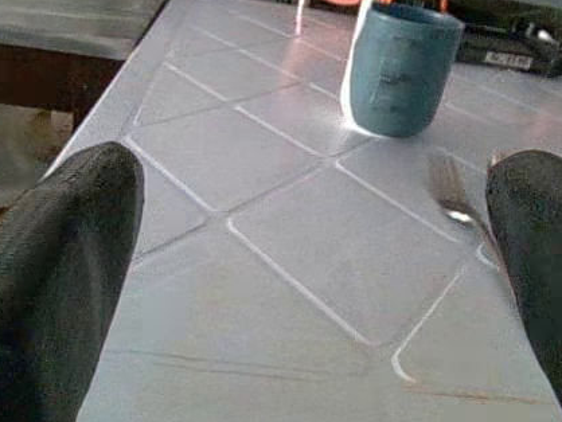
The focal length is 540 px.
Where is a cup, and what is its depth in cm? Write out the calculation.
Location: (404, 46)
Endpoints: (350, 60), (445, 82)
Size in pixels = sqrt((445 - 350)^2 + (82 - 60)^2) = 98 px
Real size ≈ 7.0 cm
Distance = focal length * real size / size in pixels = 540 * 7.0 / 98 = 38.6 cm
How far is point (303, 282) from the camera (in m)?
0.239
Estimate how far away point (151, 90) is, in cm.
42.3
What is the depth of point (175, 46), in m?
0.545
